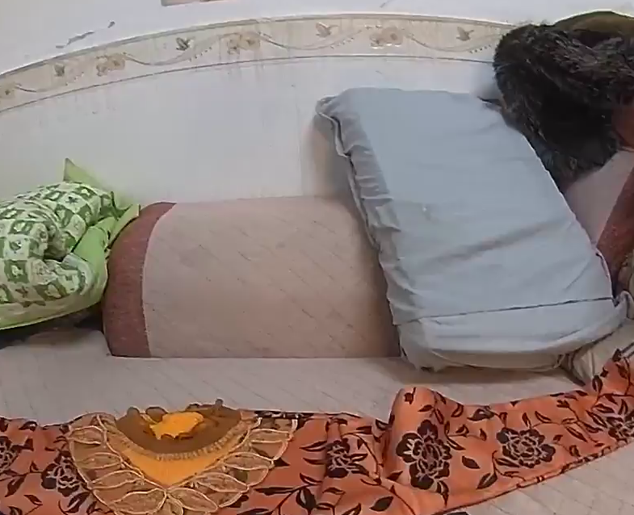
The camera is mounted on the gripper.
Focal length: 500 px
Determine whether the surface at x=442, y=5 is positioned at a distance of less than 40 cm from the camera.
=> No
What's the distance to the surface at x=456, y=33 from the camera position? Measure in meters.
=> Maybe 1.001 m.
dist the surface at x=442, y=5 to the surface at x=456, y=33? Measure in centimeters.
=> Around 7.1 cm.
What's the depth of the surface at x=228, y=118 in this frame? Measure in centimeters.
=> 104.7 cm.
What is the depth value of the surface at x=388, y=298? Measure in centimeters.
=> I'd estimate 71.6 cm.
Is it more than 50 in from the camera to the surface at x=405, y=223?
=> No
